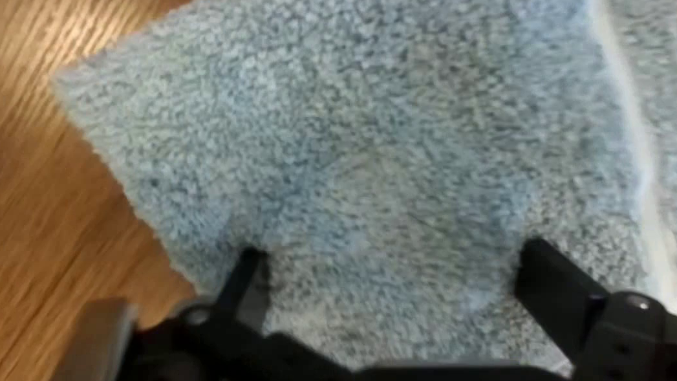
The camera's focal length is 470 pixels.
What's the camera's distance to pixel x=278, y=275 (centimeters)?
15.3 cm

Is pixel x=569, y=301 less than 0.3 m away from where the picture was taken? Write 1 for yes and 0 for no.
1

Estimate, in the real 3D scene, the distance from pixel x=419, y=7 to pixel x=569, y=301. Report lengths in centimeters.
9.0 cm

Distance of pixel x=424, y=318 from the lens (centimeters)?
16.0 cm

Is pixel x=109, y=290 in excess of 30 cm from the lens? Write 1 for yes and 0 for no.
0

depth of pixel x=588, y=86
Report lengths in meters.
0.143 m

